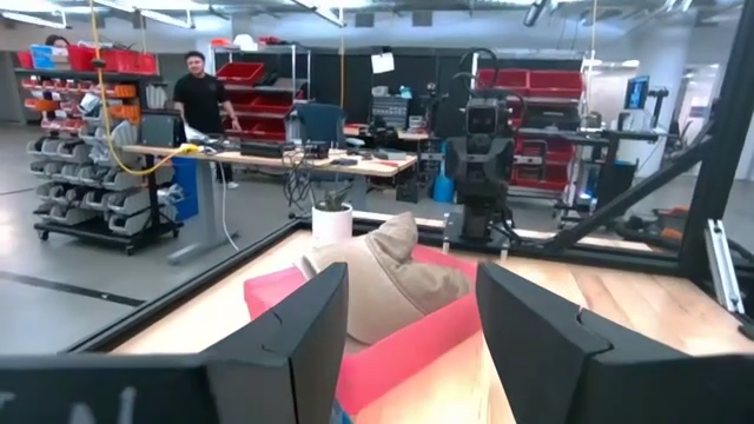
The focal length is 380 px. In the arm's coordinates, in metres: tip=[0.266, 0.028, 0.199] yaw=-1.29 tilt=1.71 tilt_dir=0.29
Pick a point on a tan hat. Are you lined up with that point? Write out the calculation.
Tan hat: pixel (383, 277)
Where the gripper would land if lowered vertically: below the picture
Offset right in the picture ≈ -0.001 m
Offset up in the picture ≈ 0.290 m
Picture right, in the arm's axes = (cos(yaw), sin(yaw)) = (cos(-1.29), sin(-1.29)) = (0.277, -0.961)
Picture up, in the arm's axes = (-sin(yaw), cos(yaw)) = (0.961, 0.277)
Move = offset right × picture right + offset up × picture up = -0.001 × (0.277, -0.961) + 0.290 × (0.961, 0.277) = (0.278, 0.081) m
Target = tip + move = (0.266, 0.028) + (0.278, 0.081) = (0.544, 0.109) m
Length of the move = √(0.278² + 0.081²) = 0.290 m
Lined up (within 0.02 m)? 0.290 ≥ 0.02, so no
